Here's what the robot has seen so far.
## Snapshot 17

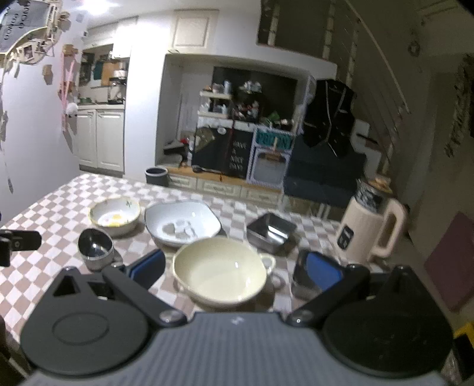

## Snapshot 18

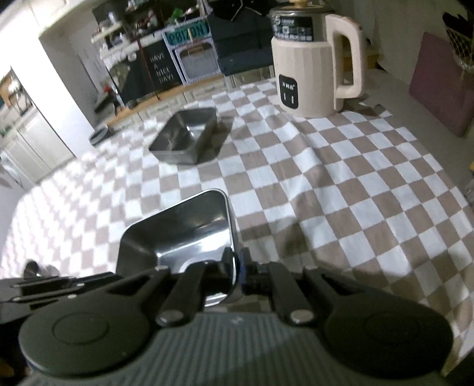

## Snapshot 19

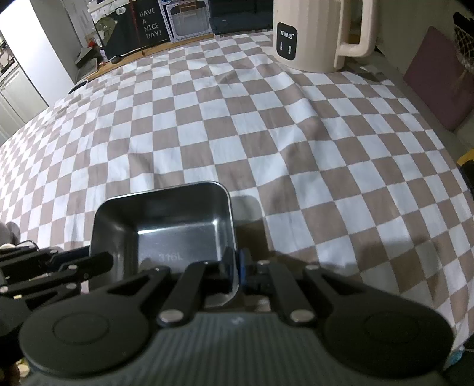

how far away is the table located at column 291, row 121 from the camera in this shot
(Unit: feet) Around 1 foot.
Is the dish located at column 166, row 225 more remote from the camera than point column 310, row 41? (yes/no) No
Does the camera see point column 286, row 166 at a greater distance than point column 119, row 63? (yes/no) No
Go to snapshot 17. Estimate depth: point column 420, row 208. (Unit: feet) 7 feet or so.
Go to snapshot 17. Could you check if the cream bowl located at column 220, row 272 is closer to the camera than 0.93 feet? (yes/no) No
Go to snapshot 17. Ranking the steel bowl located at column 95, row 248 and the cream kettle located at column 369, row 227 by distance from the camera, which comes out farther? The cream kettle, by depth.
